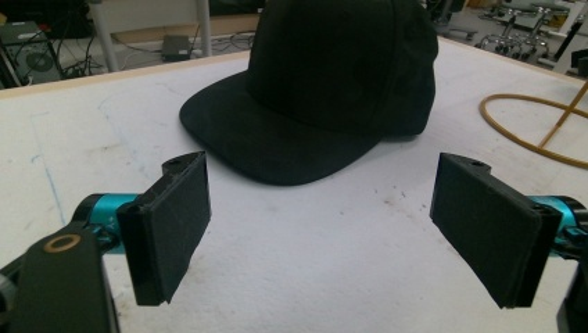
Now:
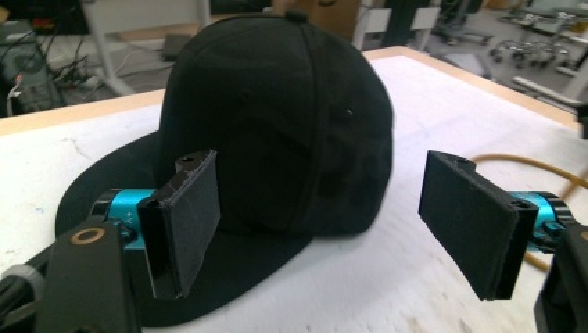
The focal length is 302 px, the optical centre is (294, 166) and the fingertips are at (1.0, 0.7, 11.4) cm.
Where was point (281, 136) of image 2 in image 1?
[370, 46]
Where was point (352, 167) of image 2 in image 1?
[416, 74]
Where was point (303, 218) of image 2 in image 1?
[382, 111]
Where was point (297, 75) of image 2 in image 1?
[380, 1]
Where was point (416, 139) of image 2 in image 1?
[439, 85]
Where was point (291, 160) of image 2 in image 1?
[376, 64]
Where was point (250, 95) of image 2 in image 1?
[349, 13]
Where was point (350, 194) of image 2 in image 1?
[413, 97]
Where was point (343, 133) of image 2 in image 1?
[410, 48]
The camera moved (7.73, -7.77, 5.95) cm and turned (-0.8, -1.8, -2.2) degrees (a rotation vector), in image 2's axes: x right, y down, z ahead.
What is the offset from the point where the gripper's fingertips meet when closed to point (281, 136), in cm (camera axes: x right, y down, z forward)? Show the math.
Match in image 1: (370, 46)
Lens distortion: small
Without the rotation = (370, 46) rotated by (0.8, 1.8, 2.2) degrees = (385, 43)
Parallax in x = 385 - 281 = 104 px
Pixels from centre = 385 - 294 = 91 px
Depth = (focal length × move right - pixels from centre × move ahead) / parallax = (302 × 7.73 - 91 × 5.95) / 104 = (2334.46 - 541.45) / 104 = 1793.01 / 104 = 17.2 cm
Right of the camera = (x - centre x) × depth / focal length = (281 - 294) × 17.2 / 302 = -0.7 cm
Down from the camera = (y - centre y) × depth / focal length = (136 - 166) × 17.2 / 302 = -1.7 cm
From the fingertips = (right, down, depth) - fingertips = (-0.7, -1.7, 17.2) - (1.0, 0.7, 11.4) = (-1.7, -2.4, 5.8) cm
Between the fingers? no
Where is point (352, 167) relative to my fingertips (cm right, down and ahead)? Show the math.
Match in image 1: (416, 74)
Lens distortion: small
Without the rotation = (416, 74) rotated by (0.8, 1.8, 2.2) degrees = (431, 73)
Parallax in y = 73 - 167 = -94 px
Pixels from centre = 73 - 166 = -93 px
Depth = (focal length × move down - pixels from centre × move ahead) / parallax = (302 × (-7.77) - (-93) × 5.95) / (-94) = (-2346.54 - (-553.35)) / (-94) = -1793.19 / (-94) = 19.1 cm
Right of the camera = (x - centre x) × depth / focal length = (352 - 294) × 19.1 / 302 = 3.7 cm
Down from the camera = (y - centre y) × depth / focal length = (167 - 166) × 19.1 / 302 = 0.1 cm
From the fingertips = (right, down, depth) - fingertips = (3.7, 0.1, 19.1) - (1.0, 0.7, 11.4) = (2.7, -0.6, 7.7) cm
Between the fingers? no
